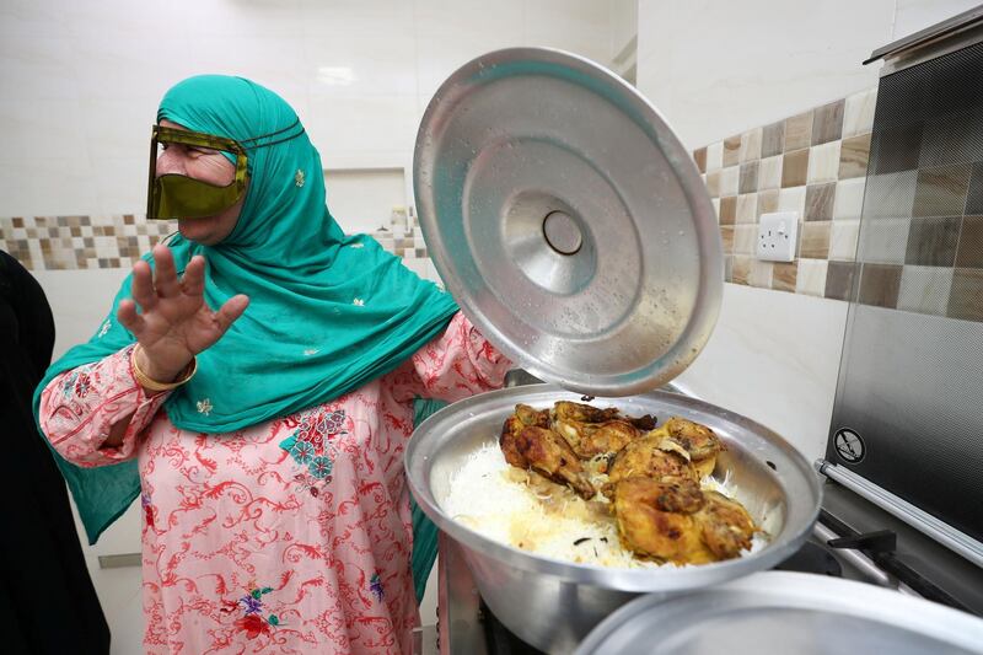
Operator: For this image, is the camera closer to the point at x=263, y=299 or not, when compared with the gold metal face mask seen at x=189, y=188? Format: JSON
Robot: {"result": false}
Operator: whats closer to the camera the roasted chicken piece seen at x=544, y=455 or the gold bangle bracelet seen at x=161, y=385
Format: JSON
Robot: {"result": "roasted chicken piece"}
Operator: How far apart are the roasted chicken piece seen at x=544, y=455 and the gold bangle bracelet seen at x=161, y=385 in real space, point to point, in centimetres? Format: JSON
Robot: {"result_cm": 51.6}
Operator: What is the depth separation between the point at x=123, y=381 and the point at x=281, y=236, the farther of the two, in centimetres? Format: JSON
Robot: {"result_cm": 17.2}
